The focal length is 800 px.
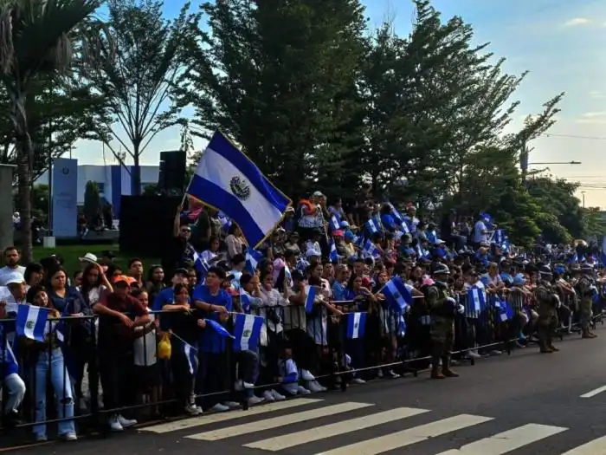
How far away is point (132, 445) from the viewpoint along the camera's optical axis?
816cm

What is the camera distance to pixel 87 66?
15.7 meters

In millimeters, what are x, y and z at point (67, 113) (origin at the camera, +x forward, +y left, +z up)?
(25047, 7385, 3550)

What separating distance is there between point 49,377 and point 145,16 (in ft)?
67.2

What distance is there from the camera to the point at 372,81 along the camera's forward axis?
26688mm

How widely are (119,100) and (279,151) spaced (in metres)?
8.98

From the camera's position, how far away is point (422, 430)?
29.2 ft

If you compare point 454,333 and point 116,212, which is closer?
point 454,333

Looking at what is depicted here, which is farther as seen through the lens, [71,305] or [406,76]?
[406,76]

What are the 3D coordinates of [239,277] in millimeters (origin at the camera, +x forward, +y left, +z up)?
(11586, 921, -727)

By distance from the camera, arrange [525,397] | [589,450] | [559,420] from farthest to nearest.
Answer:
1. [525,397]
2. [559,420]
3. [589,450]

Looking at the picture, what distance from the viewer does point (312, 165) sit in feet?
73.9

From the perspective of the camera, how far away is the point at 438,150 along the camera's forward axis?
89.8ft

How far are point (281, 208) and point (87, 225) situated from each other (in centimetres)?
2065

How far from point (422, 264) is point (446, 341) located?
3.76 meters

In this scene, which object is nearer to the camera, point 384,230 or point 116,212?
point 384,230

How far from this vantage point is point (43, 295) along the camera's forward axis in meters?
8.61

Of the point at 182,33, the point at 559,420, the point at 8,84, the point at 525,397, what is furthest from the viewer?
the point at 182,33

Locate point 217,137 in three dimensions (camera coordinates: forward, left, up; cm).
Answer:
(1181, 126, 133)

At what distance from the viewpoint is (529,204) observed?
41.9 meters

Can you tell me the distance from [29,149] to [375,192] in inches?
553

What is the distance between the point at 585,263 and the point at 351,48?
41.2 ft

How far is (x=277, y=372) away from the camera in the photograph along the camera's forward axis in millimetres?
11133
